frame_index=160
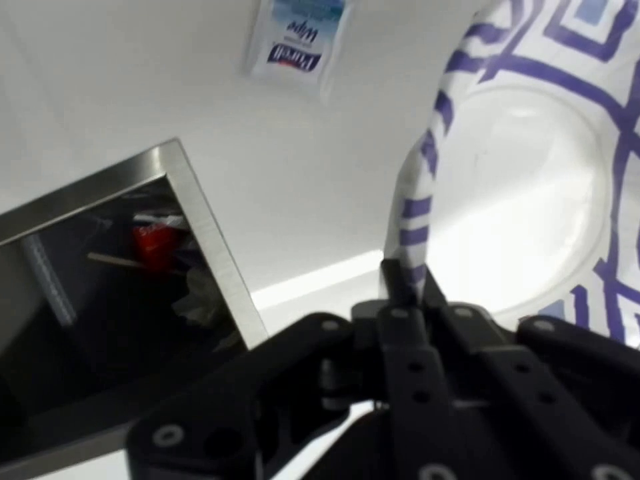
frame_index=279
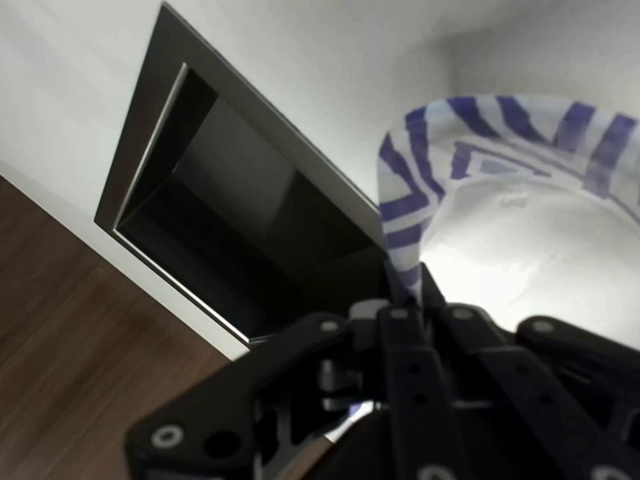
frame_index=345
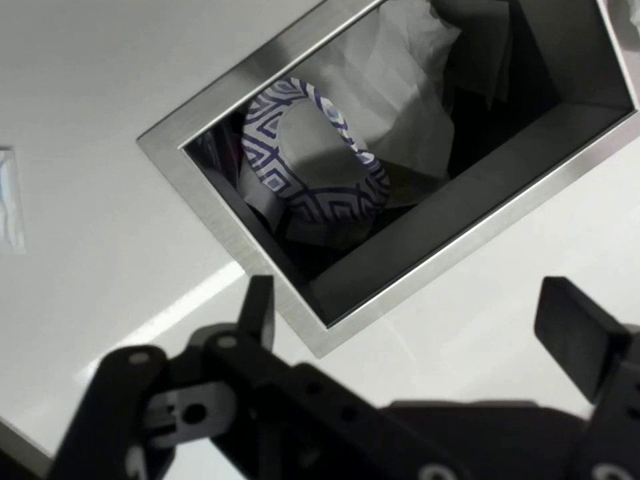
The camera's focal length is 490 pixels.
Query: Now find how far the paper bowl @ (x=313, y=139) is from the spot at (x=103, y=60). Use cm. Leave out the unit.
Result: 21.6
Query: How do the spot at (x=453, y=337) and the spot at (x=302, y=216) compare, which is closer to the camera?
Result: spot at (x=453, y=337)
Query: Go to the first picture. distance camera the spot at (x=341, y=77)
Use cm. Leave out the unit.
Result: 28.4
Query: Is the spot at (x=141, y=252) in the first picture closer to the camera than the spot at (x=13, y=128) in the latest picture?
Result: Nope
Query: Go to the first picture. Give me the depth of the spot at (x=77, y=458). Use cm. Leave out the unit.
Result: 36.2
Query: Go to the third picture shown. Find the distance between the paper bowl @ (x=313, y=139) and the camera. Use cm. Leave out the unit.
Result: 44.2
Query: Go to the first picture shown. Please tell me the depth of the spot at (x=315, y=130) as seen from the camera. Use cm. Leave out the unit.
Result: 29.4
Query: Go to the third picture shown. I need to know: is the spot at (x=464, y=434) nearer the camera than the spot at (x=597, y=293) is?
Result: Yep
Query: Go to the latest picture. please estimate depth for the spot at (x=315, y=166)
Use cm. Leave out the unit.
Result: 45.3
